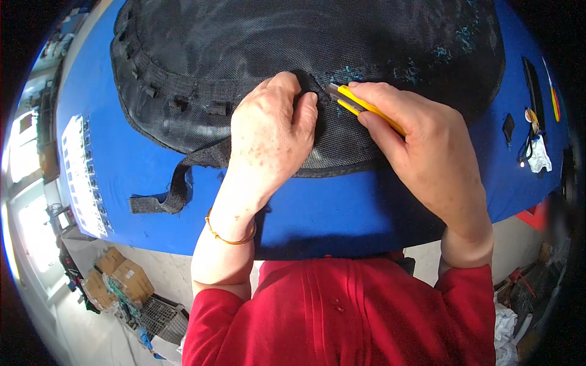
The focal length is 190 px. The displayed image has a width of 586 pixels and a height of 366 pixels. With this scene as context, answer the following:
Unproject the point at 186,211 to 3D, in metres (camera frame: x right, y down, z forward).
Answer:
(-0.190, 0.037, 0.299)

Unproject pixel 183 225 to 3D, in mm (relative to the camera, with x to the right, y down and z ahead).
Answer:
(-208, 67, 317)

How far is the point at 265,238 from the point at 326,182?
0.425ft

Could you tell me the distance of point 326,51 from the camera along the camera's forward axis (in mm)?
172

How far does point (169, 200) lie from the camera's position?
0.242 meters

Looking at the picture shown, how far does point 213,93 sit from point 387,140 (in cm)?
22.1

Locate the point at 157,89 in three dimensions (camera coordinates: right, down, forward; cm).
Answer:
(-22.5, -17.1, 22.1)

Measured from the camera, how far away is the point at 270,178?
0.157m

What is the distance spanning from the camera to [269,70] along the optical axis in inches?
7.70

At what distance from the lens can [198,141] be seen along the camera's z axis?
0.781 feet

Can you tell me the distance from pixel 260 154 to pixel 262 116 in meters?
0.032

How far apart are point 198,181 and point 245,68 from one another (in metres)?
0.184

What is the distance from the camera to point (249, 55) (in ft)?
0.627

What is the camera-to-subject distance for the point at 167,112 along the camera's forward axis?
0.754ft

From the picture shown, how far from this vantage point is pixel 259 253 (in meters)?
0.297

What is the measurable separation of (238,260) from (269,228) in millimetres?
68

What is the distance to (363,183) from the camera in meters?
0.227

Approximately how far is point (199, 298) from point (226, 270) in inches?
2.80
